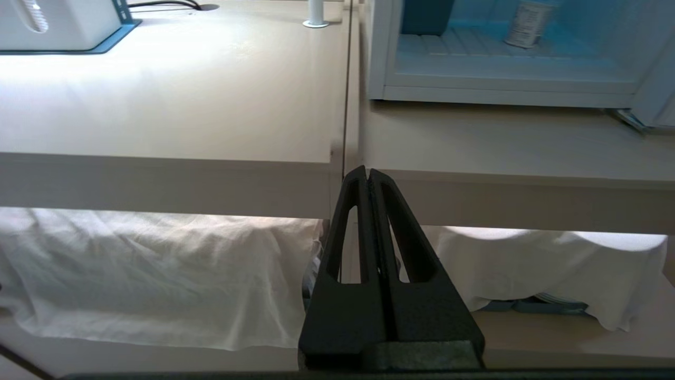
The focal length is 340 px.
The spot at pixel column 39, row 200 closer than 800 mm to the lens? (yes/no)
yes
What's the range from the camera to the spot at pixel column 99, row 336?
approx. 754 mm
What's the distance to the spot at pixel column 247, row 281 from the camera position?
approx. 716 mm
